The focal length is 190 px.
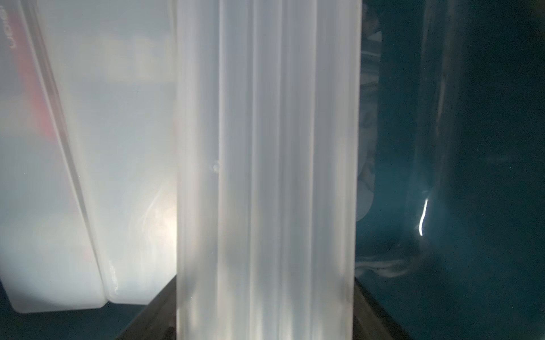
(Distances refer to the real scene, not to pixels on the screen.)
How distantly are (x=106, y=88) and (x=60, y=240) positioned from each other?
0.307 feet

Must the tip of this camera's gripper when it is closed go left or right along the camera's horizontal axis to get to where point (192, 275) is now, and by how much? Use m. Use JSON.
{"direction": "left", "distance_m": 0.027}

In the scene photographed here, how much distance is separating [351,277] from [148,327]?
0.078m

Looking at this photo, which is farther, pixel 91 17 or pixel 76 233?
pixel 76 233

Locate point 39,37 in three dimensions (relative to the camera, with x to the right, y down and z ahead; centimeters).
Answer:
(-10.8, -6.1, 9.2)

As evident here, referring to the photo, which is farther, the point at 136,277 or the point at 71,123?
the point at 136,277

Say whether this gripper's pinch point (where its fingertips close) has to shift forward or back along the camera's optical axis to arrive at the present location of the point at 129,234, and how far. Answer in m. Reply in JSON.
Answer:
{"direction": "forward", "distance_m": 0.024}

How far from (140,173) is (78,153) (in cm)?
3.5

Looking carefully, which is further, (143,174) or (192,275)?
(143,174)

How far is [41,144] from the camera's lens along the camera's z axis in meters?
0.103

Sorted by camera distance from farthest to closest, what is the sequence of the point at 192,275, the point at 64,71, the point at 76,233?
the point at 76,233 > the point at 64,71 > the point at 192,275

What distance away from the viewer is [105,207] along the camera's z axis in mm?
115

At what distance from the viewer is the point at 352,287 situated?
7.8cm

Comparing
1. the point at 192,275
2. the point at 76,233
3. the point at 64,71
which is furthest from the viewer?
the point at 76,233

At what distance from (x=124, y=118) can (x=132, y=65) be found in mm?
26

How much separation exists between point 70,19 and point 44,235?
0.116 meters

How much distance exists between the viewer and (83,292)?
13.1 centimetres

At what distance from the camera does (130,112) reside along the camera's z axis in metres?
0.103

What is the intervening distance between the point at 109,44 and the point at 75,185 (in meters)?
0.076

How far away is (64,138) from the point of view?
0.342ft

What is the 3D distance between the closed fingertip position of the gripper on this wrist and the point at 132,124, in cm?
10.5

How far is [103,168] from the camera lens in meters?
0.110

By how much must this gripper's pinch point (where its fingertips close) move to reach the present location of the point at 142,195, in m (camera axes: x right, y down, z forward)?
(-0.073, -0.037, 0.019)

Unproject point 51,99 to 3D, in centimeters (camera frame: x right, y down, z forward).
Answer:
(-11.1, -3.5, 9.9)

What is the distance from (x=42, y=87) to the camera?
9.8 cm

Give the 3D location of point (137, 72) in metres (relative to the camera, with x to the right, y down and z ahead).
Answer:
(-0.065, -0.048, 0.099)

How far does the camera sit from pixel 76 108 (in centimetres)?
10.2
